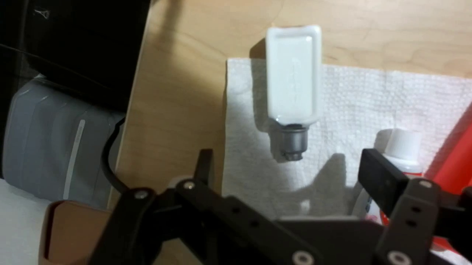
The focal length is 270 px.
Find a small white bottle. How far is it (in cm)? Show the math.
Pixel: (294, 76)
Opposite edges: (291, 161), (293, 27)
Size in the image = √((293 - 291)² + (161 - 27)²) = 134 px
Real size ≈ 7.9 cm
Depth = focal length × real size / size in the image = 270 × 7.9 / 134 = 15.9 cm
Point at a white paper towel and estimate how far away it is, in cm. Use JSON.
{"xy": [369, 95], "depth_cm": 17.4}
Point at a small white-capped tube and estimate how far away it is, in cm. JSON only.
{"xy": [404, 147], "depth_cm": 16.3}
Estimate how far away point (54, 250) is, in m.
0.152
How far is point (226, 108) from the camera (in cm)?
18.4
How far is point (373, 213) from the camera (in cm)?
17.9
